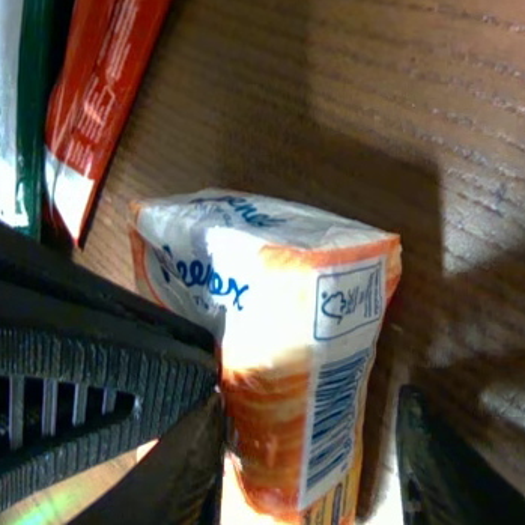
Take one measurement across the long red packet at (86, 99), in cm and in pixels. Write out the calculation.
True span ~ 2.2 cm
Edge pixels: (55, 88), (127, 115)
Span in pixels = sqrt((127 - 55)**2 + (115 - 88)**2) = 77 px
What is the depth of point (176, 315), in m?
0.096
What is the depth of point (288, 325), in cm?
7.7
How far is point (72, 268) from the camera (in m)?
0.089
